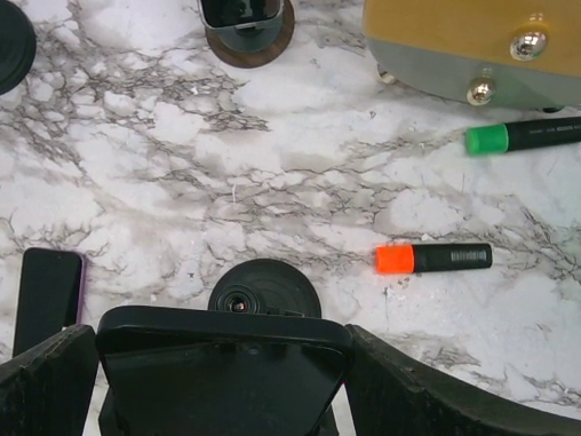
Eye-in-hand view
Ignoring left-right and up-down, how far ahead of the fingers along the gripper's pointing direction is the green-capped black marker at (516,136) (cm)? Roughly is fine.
about 29 cm
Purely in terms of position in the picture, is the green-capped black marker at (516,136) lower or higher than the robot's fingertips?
higher
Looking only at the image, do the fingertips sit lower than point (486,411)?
no
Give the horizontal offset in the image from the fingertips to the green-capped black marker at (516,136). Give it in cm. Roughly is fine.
right by 27 cm
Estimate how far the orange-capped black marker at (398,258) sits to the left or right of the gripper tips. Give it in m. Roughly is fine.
right by 0.16 m
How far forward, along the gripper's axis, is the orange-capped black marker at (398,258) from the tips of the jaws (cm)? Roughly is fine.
about 21 cm
